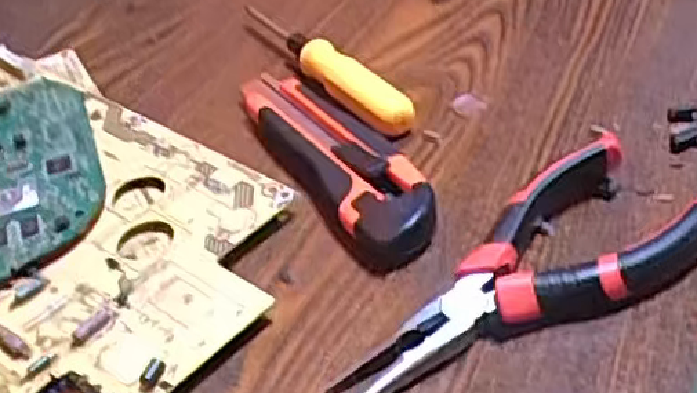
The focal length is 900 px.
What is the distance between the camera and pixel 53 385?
317 millimetres

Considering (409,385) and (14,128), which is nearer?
(409,385)

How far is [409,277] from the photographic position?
34.8cm

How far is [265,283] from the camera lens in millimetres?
358

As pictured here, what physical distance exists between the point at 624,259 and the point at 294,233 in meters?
0.14

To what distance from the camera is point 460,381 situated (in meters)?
0.31

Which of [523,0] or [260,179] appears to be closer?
[260,179]

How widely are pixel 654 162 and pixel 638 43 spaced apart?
0.335 ft

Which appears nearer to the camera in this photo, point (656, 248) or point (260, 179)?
point (656, 248)

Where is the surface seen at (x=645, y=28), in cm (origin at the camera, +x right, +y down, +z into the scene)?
(15.5, -8.8, 46.5)

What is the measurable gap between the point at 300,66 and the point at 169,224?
13.5 centimetres

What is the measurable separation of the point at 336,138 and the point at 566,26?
0.15 m

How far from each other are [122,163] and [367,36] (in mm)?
154

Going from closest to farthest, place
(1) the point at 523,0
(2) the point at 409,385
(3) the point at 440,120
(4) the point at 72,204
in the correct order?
1. (2) the point at 409,385
2. (4) the point at 72,204
3. (3) the point at 440,120
4. (1) the point at 523,0

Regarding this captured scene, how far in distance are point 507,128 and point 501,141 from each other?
0.42 inches

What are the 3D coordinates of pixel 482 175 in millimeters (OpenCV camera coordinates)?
(59, -9, 393)

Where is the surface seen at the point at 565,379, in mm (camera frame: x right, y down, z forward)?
(73, 62, 301)

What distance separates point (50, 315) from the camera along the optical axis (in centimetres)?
34.7

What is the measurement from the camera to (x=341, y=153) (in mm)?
393

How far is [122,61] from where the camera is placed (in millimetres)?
520

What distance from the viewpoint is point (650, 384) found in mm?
293

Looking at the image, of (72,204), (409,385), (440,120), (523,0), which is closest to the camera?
(409,385)

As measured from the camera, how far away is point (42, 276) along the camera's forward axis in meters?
0.36
